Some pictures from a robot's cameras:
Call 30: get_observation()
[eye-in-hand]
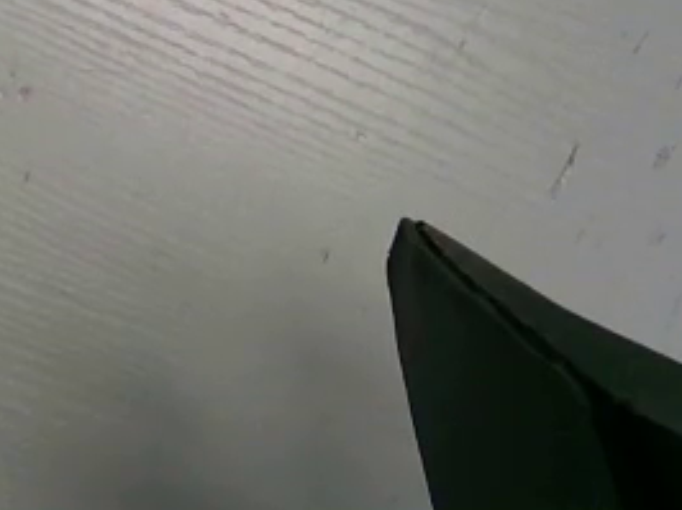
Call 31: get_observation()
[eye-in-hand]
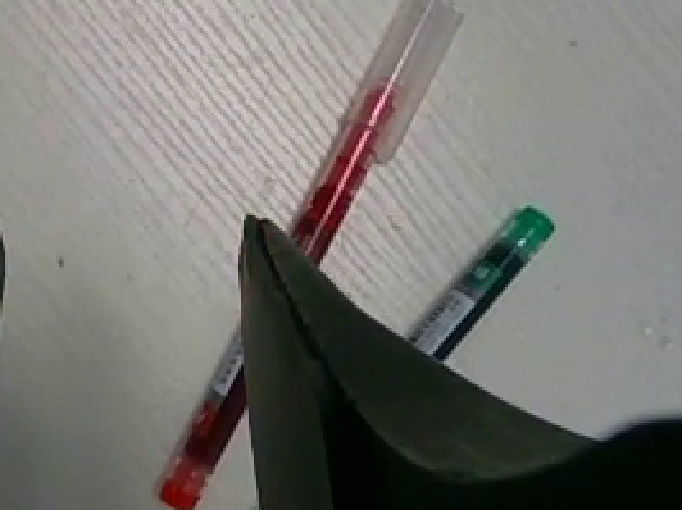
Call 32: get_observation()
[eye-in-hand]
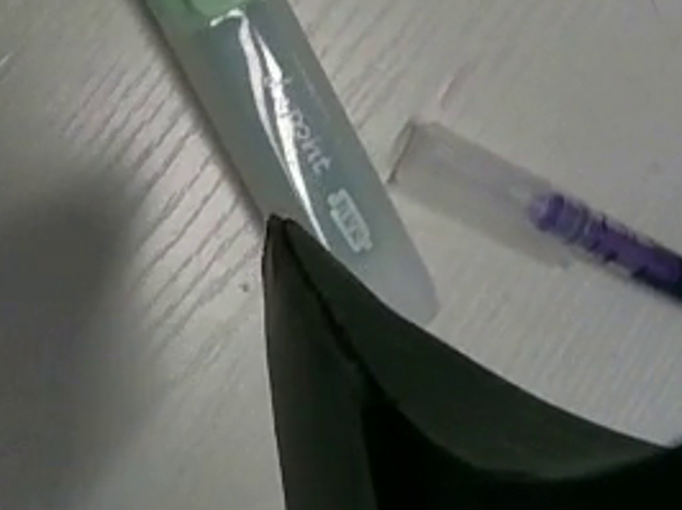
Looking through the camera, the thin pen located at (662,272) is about 23.2 centimetres away.
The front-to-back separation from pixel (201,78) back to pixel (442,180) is 3.1 centimetres.
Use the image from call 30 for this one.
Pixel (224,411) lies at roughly 26.9 centimetres from the camera.
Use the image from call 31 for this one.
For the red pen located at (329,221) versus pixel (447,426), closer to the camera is pixel (447,426).
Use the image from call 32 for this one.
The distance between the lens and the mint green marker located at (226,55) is 18.1 centimetres.
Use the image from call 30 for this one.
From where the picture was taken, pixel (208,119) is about 26.2 centimetres away.
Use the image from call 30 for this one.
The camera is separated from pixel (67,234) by 26.1 centimetres.
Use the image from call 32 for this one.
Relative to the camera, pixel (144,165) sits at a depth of 19.0 centimetres.
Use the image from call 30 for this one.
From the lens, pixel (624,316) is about 27.6 centimetres away.
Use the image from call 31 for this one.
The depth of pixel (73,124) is 24.2 centimetres.
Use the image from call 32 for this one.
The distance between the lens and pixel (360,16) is 20.3 centimetres.
